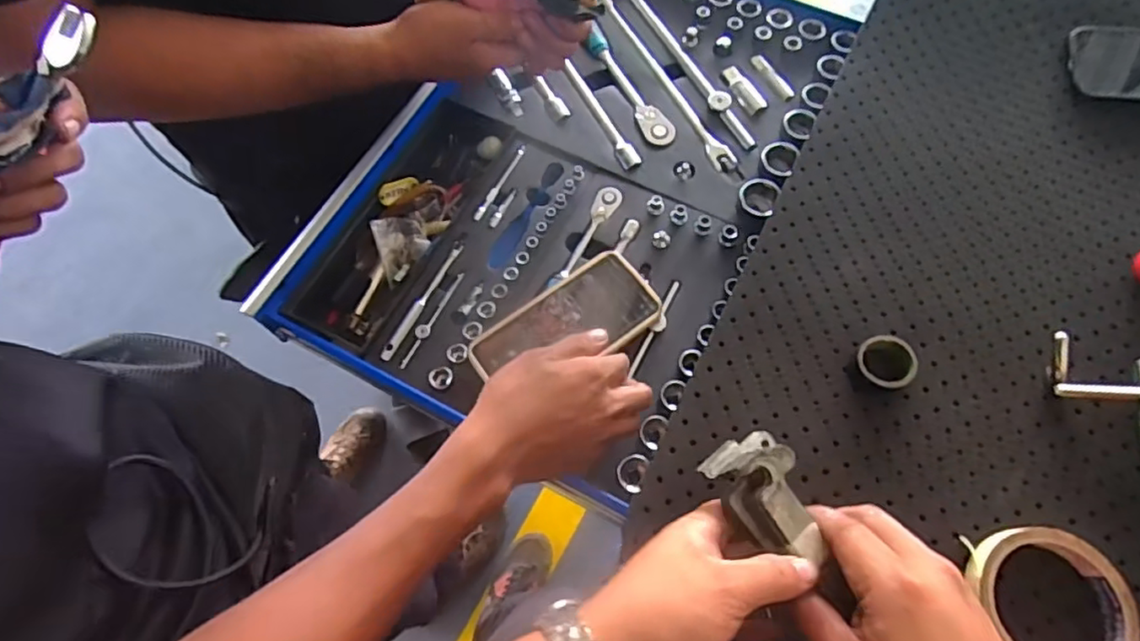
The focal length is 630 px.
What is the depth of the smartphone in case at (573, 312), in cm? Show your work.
Opposite edges: (483, 381), (641, 274)
Real size ≈ 17.1 cm
Apparent size = √((641 - 483)² + (381 - 274)²) = 191 px
Distance from the camera = focal length × real size / apparent size = 630 × 17.1 / 191 = 56.4 cm
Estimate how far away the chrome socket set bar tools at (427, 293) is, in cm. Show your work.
Opposite edges: (460, 244), (382, 360)
Real size ≈ 13.3 cm
Apparent size = √((460 - 382)² + (360 - 244)²) = 140 px
Distance from the camera = focal length × real size / apparent size = 630 × 13.3 / 140 = 59.9 cm
